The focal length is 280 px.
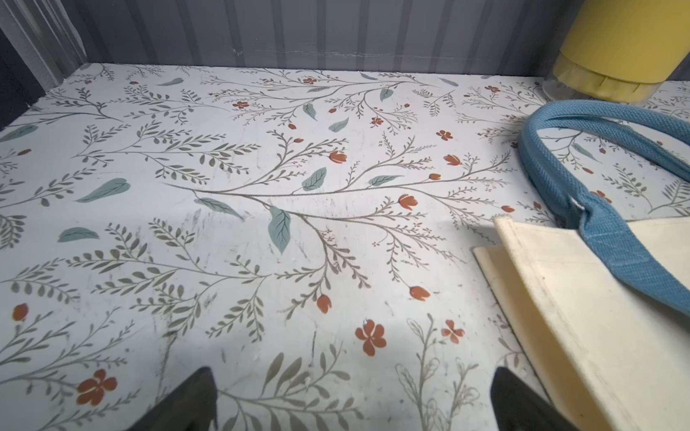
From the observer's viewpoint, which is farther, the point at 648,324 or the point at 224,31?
the point at 224,31

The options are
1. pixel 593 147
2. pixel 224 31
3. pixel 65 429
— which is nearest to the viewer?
pixel 65 429

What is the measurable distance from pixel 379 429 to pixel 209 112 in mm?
286

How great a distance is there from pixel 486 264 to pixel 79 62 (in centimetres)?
50.7

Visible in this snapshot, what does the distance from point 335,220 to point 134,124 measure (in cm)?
21.2

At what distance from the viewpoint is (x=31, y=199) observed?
195 mm

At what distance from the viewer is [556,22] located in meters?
0.40

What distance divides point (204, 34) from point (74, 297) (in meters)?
0.34

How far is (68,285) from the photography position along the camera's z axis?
0.511 feet

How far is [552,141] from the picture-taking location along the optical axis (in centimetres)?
28.9

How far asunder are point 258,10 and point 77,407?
0.40 metres

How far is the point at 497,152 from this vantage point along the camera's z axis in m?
0.27

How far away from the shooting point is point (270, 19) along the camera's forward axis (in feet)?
1.20

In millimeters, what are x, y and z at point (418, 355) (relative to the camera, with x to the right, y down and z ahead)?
(38, 68, 141)

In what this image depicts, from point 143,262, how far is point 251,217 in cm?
6.6

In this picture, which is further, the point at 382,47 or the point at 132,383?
the point at 382,47

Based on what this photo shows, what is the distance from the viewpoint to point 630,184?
24.9 centimetres

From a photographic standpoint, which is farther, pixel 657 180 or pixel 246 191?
pixel 657 180

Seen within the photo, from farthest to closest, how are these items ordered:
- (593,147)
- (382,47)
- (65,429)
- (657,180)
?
1. (382,47)
2. (593,147)
3. (657,180)
4. (65,429)

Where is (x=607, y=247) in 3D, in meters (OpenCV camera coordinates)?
(0.175, 0.020, 0.179)

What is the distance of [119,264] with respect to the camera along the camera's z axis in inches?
6.54

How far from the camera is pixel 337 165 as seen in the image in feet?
0.78

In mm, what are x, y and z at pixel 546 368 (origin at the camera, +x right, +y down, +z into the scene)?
(103, 73, 138)
